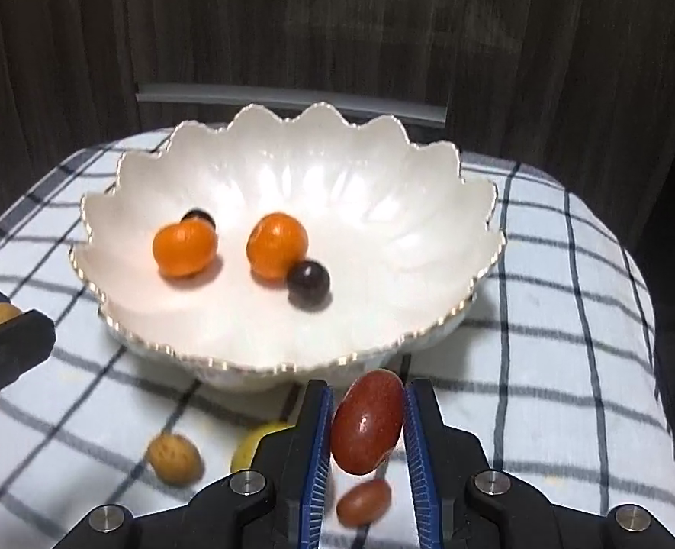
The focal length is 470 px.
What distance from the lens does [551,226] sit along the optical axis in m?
0.387

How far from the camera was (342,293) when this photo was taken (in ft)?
1.056

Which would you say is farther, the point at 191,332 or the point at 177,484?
the point at 191,332

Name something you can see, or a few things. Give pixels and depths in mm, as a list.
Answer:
- small red fruit [363,502]: 202 mm
- oval red fruit [367,422]: 106 mm

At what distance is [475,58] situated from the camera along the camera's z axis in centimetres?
65.2

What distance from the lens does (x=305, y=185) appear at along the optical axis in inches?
15.91

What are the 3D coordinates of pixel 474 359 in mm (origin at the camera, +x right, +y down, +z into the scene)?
(86, 53, 284)

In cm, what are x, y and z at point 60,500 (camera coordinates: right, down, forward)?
(-15.0, 12.0, 19.9)

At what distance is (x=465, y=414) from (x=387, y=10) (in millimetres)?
614

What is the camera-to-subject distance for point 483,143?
2.440ft

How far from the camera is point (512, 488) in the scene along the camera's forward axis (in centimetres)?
7.1

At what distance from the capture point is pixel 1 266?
331mm

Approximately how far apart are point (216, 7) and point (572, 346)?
2.380ft

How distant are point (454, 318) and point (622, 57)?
0.635m

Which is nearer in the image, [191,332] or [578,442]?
[578,442]

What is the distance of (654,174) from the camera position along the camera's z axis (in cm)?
67.2

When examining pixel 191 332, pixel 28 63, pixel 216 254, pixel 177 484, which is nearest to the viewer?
pixel 177 484

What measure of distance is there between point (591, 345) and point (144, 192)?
1.145 ft
